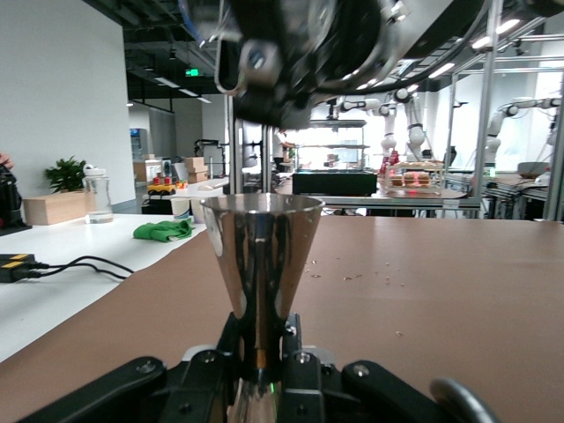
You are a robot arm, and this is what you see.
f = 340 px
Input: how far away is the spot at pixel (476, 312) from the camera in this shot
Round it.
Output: Roughly 52 cm
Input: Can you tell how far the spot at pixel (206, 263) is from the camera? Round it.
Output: Roughly 76 cm
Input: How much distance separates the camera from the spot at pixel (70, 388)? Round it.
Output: Roughly 35 cm
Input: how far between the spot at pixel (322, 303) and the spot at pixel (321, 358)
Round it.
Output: Roughly 44 cm
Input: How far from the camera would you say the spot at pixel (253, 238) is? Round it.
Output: Roughly 11 cm
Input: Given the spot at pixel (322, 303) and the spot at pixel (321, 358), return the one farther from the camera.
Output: The spot at pixel (322, 303)
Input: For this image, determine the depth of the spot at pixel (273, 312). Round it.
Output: Roughly 12 cm
